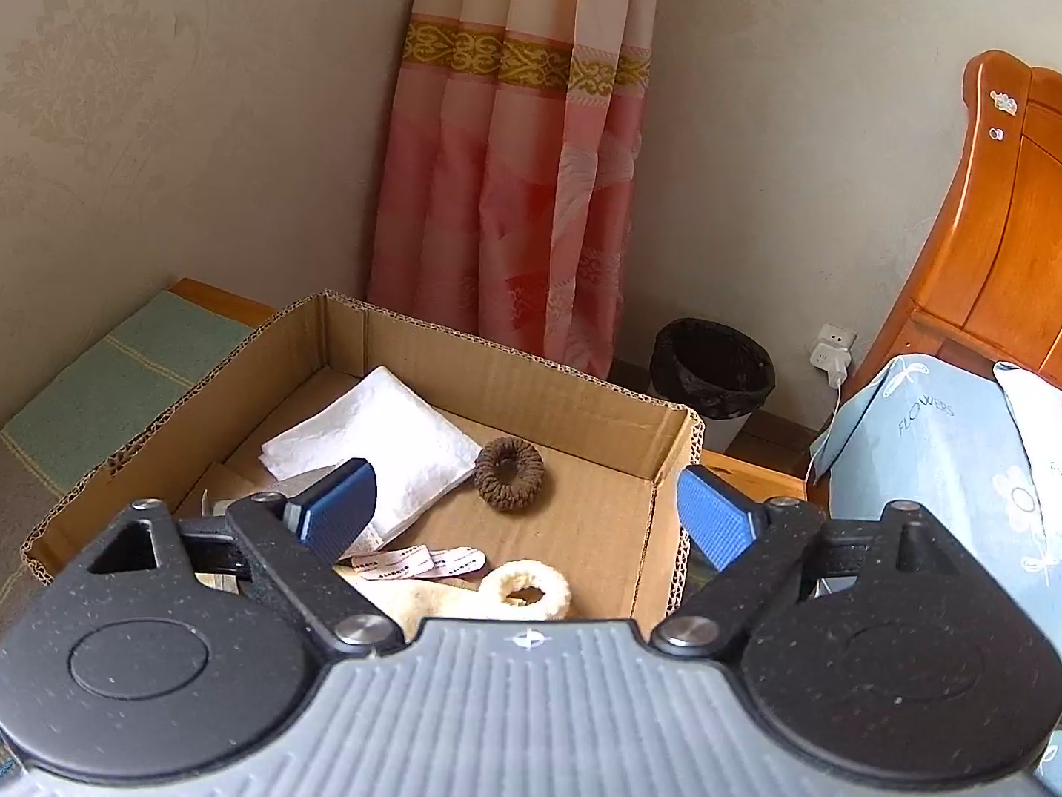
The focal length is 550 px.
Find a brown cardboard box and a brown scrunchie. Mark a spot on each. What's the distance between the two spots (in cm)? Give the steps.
Brown cardboard box: pixel (602, 520), depth ≈ 30.6 cm
Brown scrunchie: pixel (511, 494), depth ≈ 29.4 cm
Difference in the image plane ≈ 5.6 cm
Depth difference = 30.6 - 29.4 = 1.2 cm
Straight-line distance = √(difference in the image plane² + depth difference²) = √(5.6² + 1.2²) = 5.7 cm
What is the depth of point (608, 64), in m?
0.657
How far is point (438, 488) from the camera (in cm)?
29.2
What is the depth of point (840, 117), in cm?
86.0
